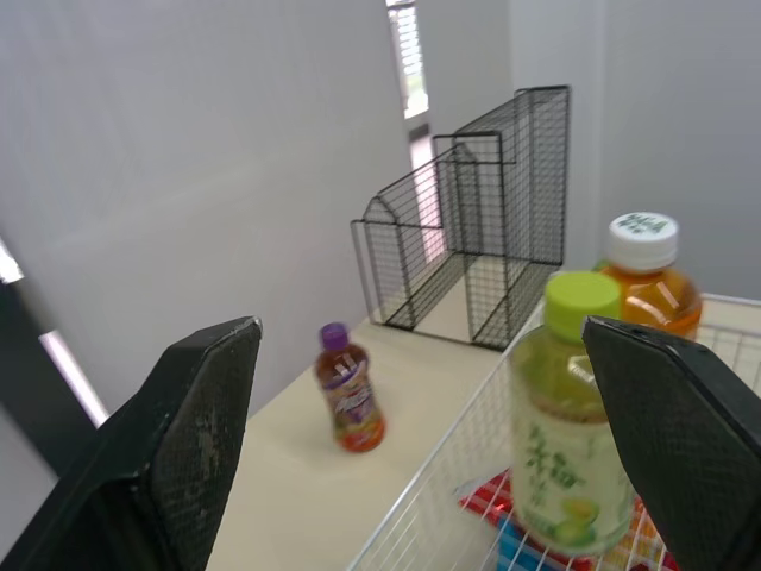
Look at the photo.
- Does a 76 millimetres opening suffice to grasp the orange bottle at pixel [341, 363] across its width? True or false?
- true
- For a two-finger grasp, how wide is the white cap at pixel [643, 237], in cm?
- Roughly 3.0 centimetres.
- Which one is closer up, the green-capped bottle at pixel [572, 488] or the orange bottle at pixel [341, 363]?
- The green-capped bottle is closer.
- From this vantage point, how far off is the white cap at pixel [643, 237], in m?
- Around 0.214 metres.
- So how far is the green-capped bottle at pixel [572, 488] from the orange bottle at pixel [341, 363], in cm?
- Roughly 30.2 centimetres in a straight line.
